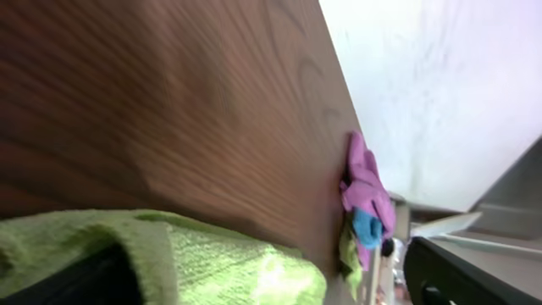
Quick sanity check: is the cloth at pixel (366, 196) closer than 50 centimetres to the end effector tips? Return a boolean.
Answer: true
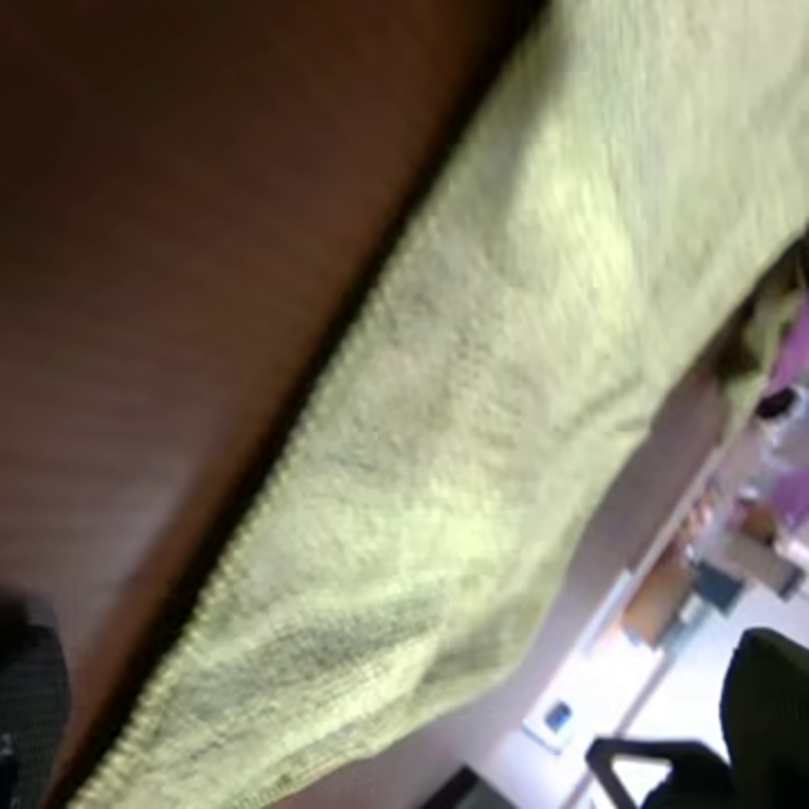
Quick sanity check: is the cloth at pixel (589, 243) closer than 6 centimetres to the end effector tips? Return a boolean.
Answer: false
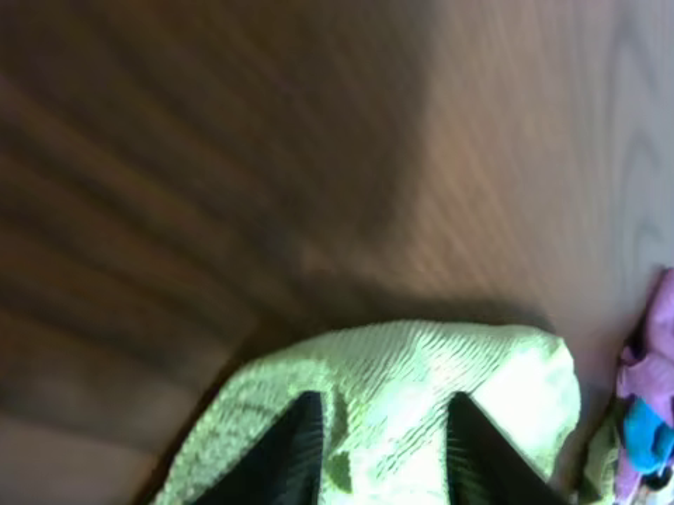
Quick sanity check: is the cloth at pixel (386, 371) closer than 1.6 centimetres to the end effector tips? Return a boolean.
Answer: false
